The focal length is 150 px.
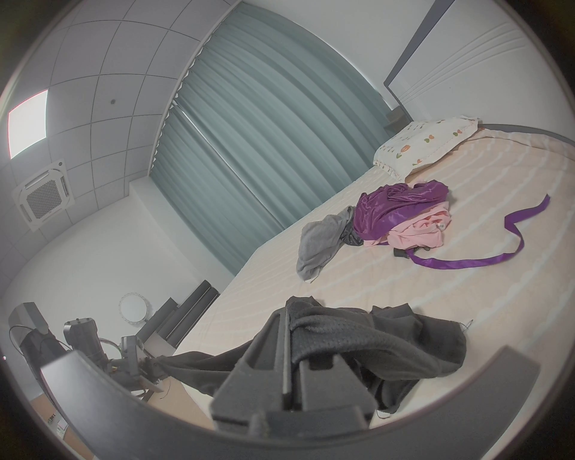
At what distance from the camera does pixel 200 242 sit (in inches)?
106.81

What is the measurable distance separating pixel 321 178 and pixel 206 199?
171.2cm

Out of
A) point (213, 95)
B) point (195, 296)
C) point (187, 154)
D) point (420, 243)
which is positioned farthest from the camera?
point (195, 296)

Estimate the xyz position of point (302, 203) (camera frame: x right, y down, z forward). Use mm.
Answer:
(172, -301, 1729)

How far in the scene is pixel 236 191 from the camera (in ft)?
6.33

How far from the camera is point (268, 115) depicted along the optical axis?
1359 millimetres

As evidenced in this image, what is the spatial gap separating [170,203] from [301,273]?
3.13 meters

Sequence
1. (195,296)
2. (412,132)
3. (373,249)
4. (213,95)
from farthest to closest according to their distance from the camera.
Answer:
(195,296), (213,95), (412,132), (373,249)

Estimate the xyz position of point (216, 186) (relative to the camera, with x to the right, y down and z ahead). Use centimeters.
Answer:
(-98.4, -60.3, 199.6)

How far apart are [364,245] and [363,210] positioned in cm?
10.5

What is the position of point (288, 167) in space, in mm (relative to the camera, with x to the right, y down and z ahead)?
(13, -666, 1582)

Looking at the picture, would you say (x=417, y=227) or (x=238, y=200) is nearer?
(x=417, y=227)

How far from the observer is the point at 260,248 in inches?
69.18

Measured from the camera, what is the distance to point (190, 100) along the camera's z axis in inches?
57.60

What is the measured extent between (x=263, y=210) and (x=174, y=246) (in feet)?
5.99

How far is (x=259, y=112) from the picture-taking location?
1.36 meters

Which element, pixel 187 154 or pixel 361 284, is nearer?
pixel 361 284

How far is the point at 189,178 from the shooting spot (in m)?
2.09

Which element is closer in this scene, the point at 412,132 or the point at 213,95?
the point at 412,132

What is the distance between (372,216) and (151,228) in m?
3.41

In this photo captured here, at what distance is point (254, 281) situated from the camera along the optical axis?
909mm

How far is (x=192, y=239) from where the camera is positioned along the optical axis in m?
2.62

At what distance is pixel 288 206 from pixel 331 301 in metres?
1.52
